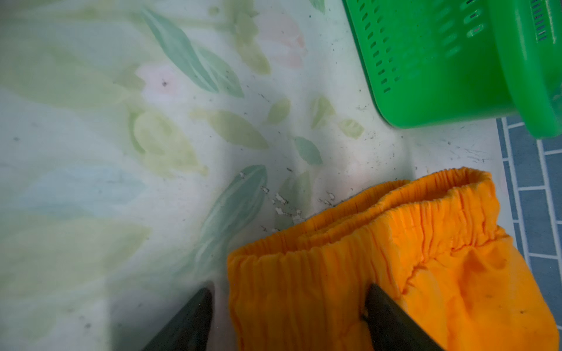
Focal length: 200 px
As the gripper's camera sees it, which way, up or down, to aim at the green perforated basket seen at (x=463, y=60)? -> Looks like up.
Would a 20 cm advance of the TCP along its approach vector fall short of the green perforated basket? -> no
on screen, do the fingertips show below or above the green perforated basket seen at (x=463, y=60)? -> In the picture, the fingertips are below the green perforated basket seen at (x=463, y=60).
